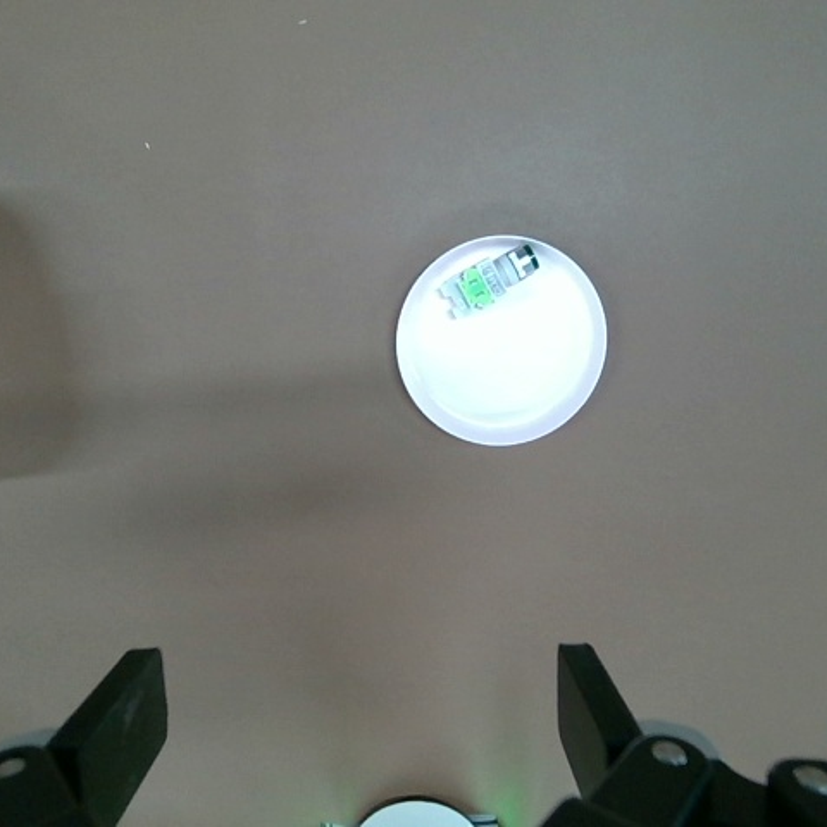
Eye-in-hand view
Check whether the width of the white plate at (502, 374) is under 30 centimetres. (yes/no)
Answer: yes
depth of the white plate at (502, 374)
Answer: 60.5 centimetres
